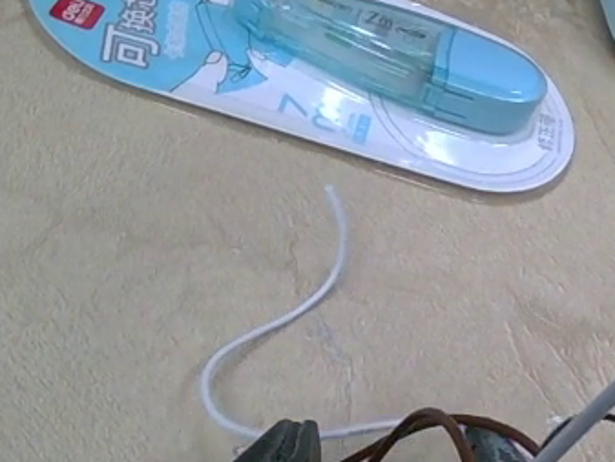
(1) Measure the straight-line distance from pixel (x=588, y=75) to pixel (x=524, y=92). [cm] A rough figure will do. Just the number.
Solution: 6
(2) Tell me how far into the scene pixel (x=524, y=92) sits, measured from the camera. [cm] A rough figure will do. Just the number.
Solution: 23
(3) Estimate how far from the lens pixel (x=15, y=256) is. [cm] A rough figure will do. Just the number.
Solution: 19
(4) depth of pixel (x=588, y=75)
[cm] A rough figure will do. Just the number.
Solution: 28
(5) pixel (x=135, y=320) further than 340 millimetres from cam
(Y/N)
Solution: N
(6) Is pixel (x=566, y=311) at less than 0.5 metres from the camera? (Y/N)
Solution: Y
